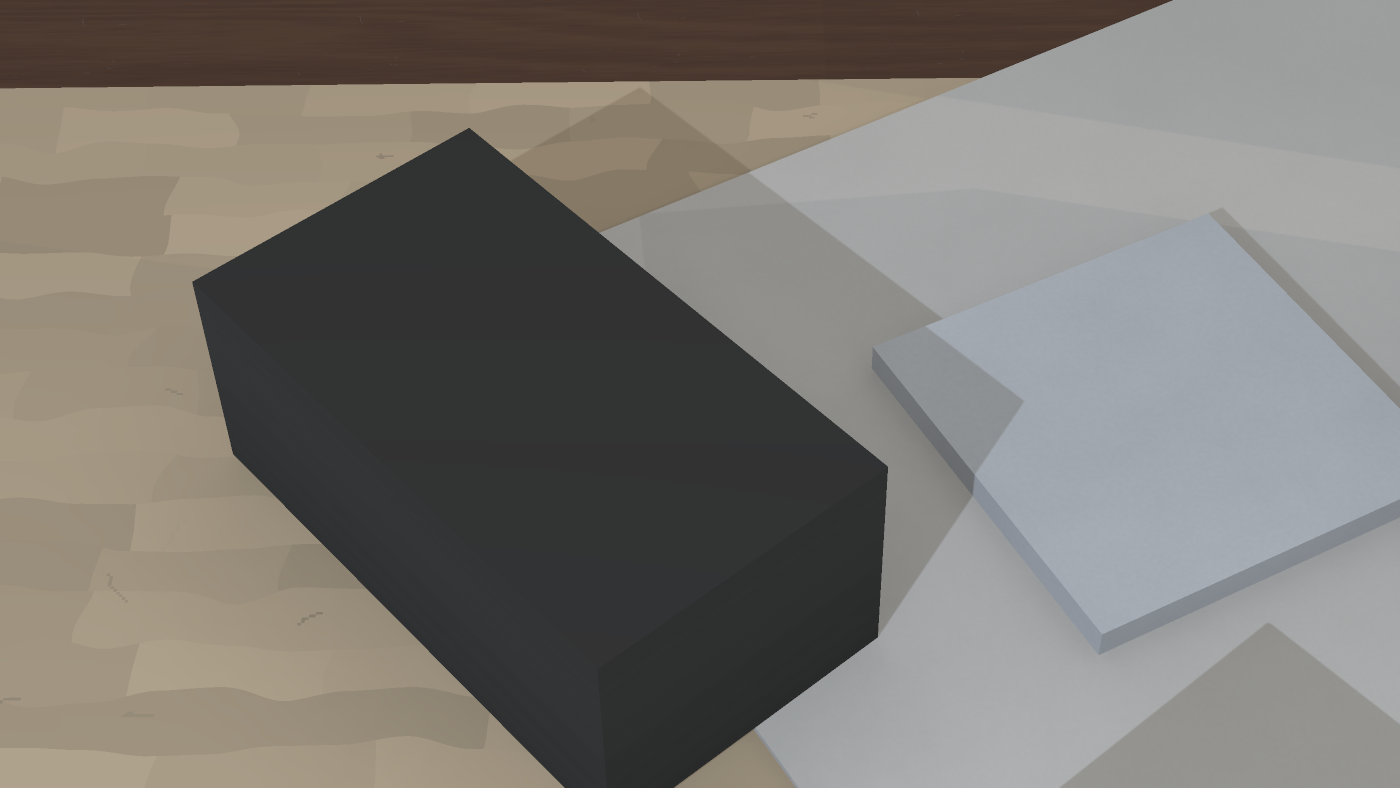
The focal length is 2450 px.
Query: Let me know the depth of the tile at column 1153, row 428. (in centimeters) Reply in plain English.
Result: The tile at column 1153, row 428 appears at a camera distance of 44 cm.
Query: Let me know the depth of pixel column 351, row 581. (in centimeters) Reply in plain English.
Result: Pixel column 351, row 581 appears at a camera distance of 43 cm.
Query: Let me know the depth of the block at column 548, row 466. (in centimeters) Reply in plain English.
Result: The block at column 548, row 466 appears at a camera distance of 39 cm.
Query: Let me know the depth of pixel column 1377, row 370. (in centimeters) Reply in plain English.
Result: Pixel column 1377, row 370 appears at a camera distance of 46 cm.
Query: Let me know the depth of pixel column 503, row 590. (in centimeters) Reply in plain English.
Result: Pixel column 503, row 590 appears at a camera distance of 38 cm.
